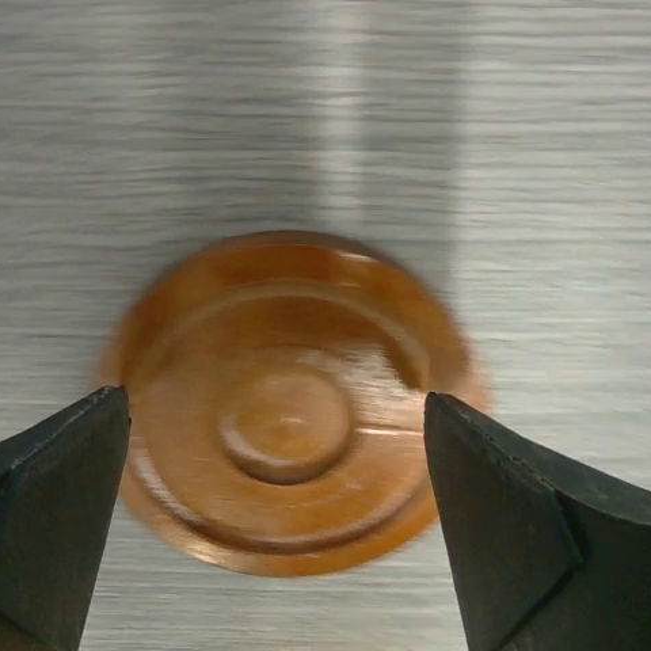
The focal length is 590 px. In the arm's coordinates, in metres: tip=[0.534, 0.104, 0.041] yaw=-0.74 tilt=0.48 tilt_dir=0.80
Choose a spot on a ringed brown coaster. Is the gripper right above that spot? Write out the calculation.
Ringed brown coaster: pixel (286, 345)
Spot straight below the gripper: (274, 380)
Error right in the picture ≈ 0.003 m
Error up in the picture ≈ 0.010 m
Picture right, in the arm's axes = (cos(yaw), sin(yaw)) = (cos(-0.74), sin(-0.74)) = (0.738, -0.674)
Picture up, in the arm's axes = (-sin(yaw), cos(yaw)) = (0.674, 0.738)
Move = error right × picture right + error up × picture up = 0.003 × (0.738, -0.674) + 0.010 × (0.674, 0.738) = (0.009, 0.005) m
Target = tip + move = (0.534, 0.104) + (0.009, 0.005) = (0.543, 0.109) m
Distance to move = √(0.009² + 0.005²) = 0.010 m
Lined up (within 0.02 m)? 0.010 < 0.02, so yes
